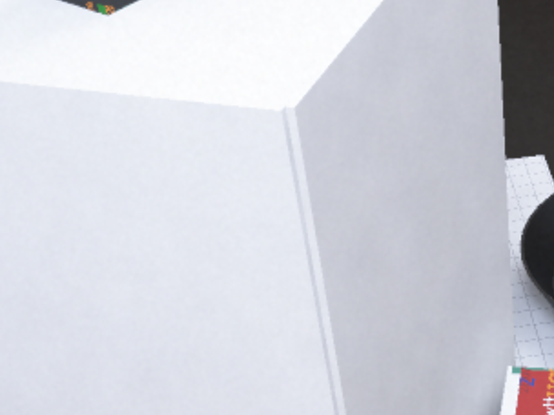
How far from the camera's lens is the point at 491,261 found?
715mm

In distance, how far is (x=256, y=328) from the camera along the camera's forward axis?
498mm

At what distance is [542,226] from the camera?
0.98 metres

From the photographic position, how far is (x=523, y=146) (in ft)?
8.06

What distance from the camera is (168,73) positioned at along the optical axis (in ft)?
1.51
